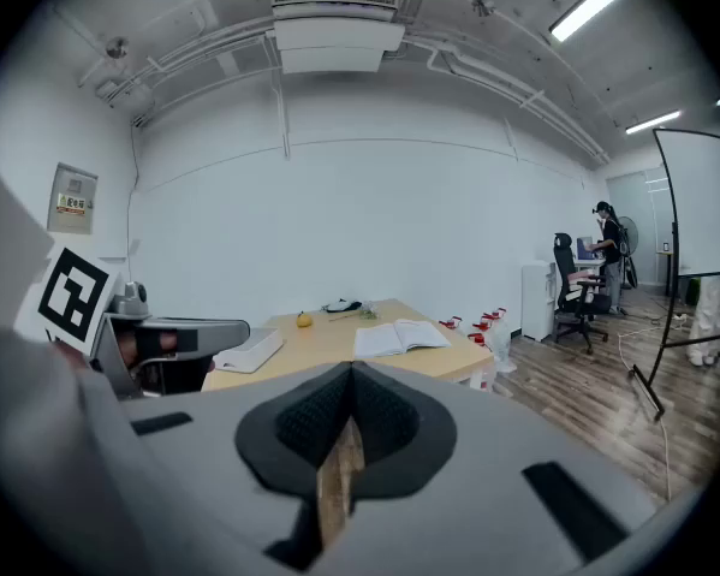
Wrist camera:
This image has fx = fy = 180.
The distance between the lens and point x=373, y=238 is 138 cm.
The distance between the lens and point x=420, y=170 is 137 cm.
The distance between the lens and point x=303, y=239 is 131 cm.
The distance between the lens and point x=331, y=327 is 97 cm.
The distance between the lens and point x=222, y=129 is 103 cm.
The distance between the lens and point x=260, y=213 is 123 cm.
